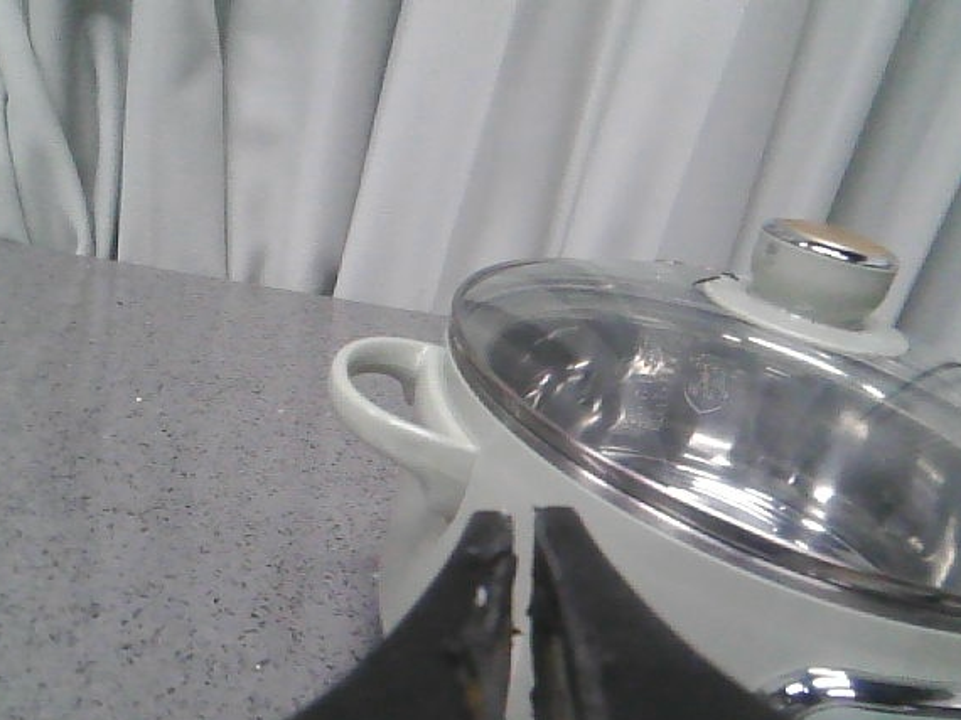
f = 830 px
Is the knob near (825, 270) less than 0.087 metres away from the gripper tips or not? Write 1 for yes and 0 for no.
0

